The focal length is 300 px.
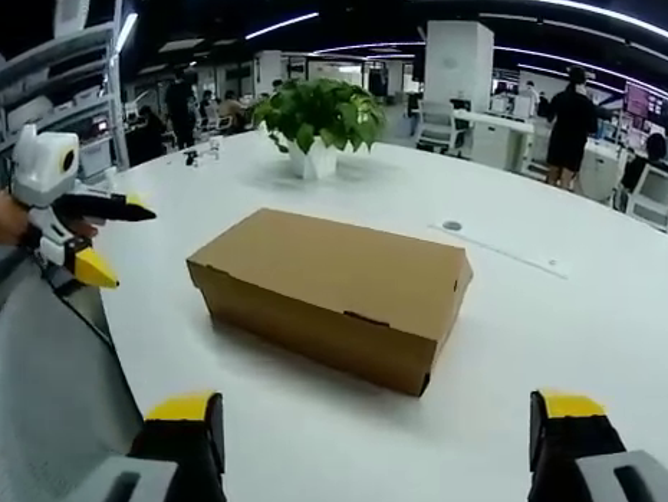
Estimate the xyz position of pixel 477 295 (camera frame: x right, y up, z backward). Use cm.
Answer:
(20.2, -6.3, -39.1)

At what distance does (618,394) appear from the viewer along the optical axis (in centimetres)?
20.3

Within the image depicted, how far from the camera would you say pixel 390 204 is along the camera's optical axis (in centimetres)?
67.9

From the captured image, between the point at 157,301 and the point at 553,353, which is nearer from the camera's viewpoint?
the point at 553,353

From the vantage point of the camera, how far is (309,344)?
0.302 m

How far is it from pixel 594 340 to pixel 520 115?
5.490m

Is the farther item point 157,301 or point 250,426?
point 157,301

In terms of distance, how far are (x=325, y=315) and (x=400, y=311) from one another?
2.58 inches

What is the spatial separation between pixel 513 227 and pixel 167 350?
664 mm

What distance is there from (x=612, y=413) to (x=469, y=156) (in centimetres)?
336.8

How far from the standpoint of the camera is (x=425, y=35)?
462.7 centimetres

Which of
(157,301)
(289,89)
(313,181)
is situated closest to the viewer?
(157,301)

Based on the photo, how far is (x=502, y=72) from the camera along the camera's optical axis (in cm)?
488.9

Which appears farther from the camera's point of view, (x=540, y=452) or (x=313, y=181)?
(x=313, y=181)

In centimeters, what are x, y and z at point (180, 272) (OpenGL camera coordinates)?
(-27.1, -3.5, -48.2)

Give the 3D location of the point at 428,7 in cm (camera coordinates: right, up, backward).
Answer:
(146.2, 430.8, -384.5)

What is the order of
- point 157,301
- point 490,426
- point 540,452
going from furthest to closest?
point 157,301, point 490,426, point 540,452

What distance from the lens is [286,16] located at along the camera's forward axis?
182.15 inches

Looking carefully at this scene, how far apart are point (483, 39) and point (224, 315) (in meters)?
6.166

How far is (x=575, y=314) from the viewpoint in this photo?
329mm

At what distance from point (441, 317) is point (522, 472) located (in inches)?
6.65

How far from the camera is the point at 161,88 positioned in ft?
17.074

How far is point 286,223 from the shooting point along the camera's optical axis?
40.2 cm
